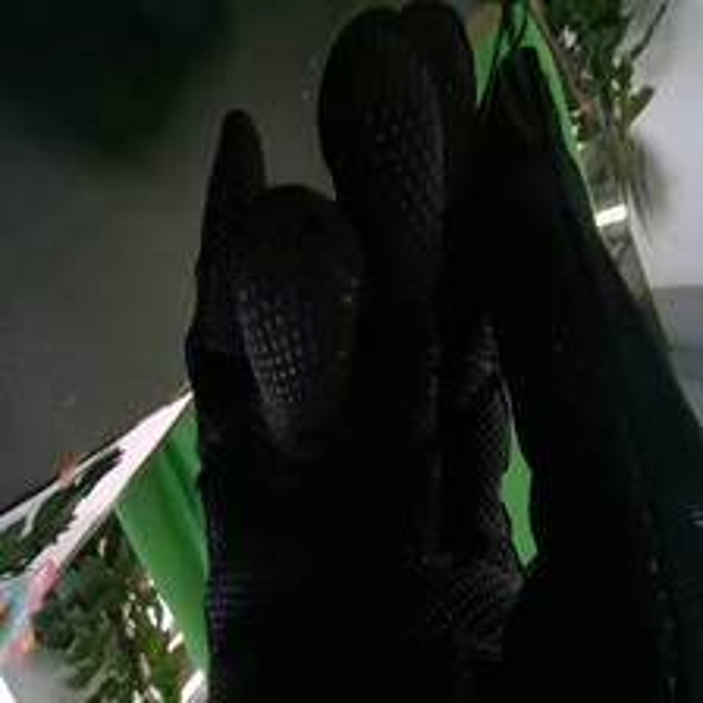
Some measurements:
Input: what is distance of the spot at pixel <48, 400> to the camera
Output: 15.8 cm.
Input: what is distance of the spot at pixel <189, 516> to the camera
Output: 139.8 cm.
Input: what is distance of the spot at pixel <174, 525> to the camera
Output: 138.4 cm.
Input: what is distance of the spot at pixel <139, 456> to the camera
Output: 38.8 cm.
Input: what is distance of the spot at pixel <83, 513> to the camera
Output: 33.9 cm.
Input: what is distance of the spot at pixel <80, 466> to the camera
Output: 23.4 cm.
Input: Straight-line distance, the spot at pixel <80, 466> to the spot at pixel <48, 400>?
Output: 9.5 cm.
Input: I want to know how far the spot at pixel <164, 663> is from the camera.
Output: 254.8 cm.
